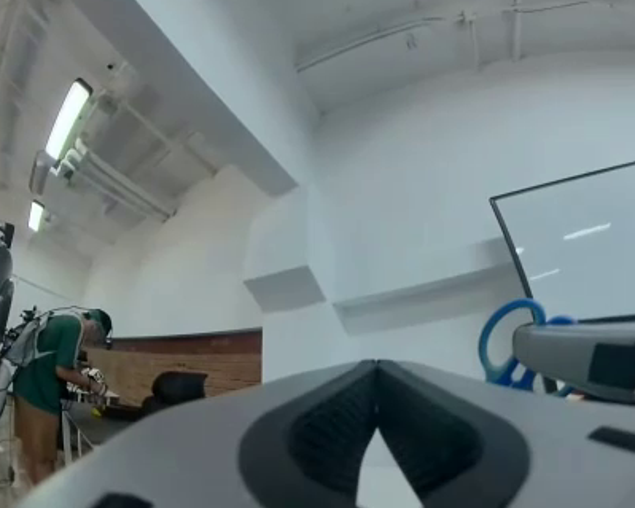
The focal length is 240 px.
(1) I want to know how far the spot at (223,338) is from the camera. (in meters) Return JSON.
Solution: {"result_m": 1.71}
(2) How far does the spot at (446,370) lie from the point of view of this shot (meters)? Return JSON.
Solution: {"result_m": 0.90}
(3) If you measured from the camera, would the spot at (207,238) or the spot at (266,357) be closer? Return JSON.
Solution: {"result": "spot at (266,357)"}
(4) From the camera, how far is the spot at (397,168) (meters)? Return JSON.
Solution: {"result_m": 1.29}
(5) Compared with the spot at (468,43), is the spot at (468,298) closer to the camera? Return JSON.
Solution: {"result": true}
(6) how far the spot at (207,238) from the spot at (266,357)
(in meters) Return JSON.
Solution: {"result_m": 1.27}
